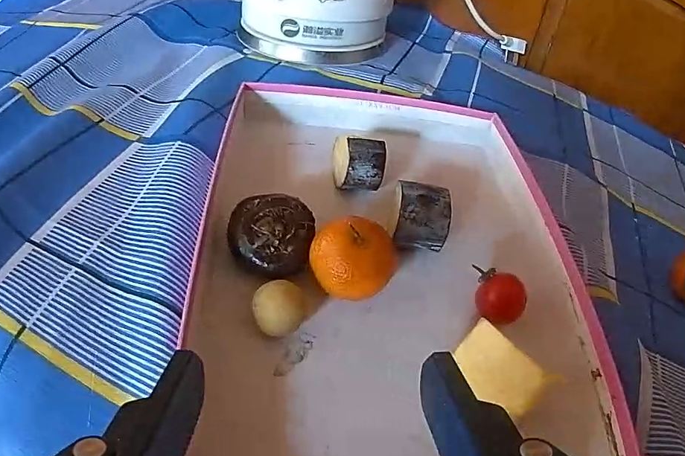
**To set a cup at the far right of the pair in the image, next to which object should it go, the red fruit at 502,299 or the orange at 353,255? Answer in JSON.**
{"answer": "the red fruit"}

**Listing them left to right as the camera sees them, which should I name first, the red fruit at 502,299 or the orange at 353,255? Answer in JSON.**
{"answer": "the orange"}

